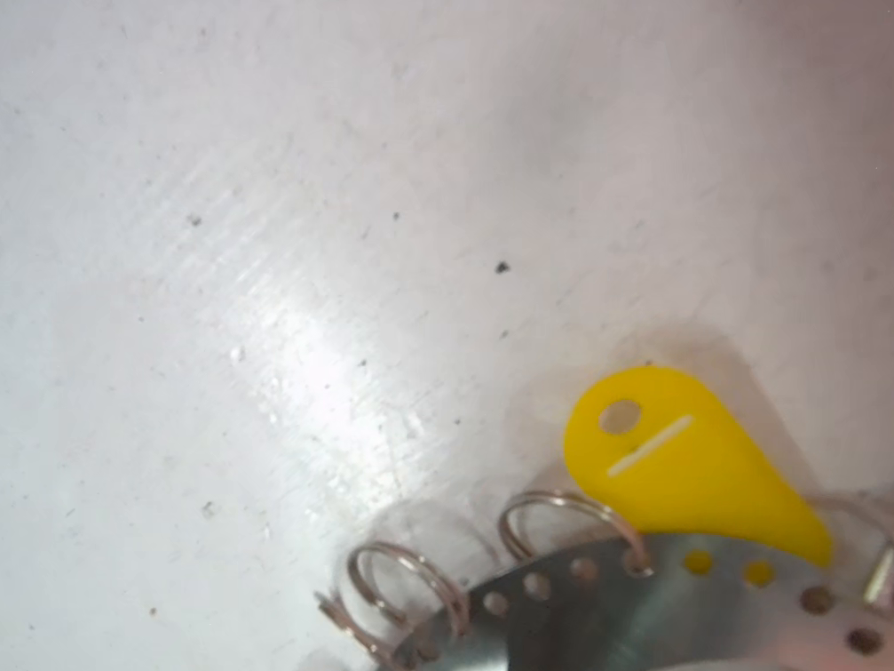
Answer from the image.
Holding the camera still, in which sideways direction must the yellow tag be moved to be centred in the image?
left

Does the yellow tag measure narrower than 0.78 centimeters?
No.

